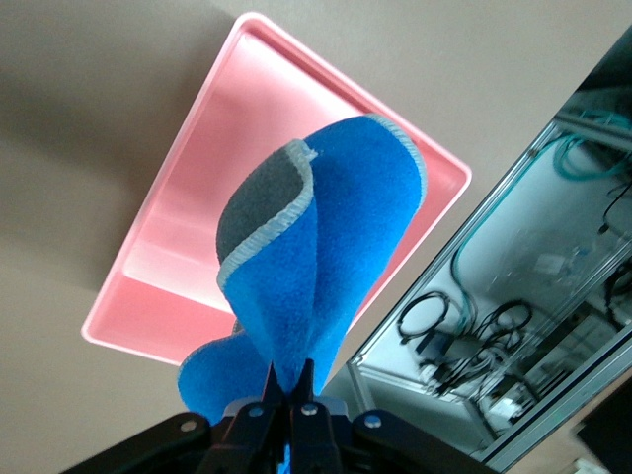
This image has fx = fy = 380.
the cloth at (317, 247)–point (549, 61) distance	17 inches
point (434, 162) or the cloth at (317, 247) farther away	Point (434, 162)
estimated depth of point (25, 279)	17 inches
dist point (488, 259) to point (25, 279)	56 inches
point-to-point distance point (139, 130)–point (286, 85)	6 inches
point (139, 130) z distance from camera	15 inches
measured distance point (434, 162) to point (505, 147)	6 inches
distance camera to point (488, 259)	58 inches
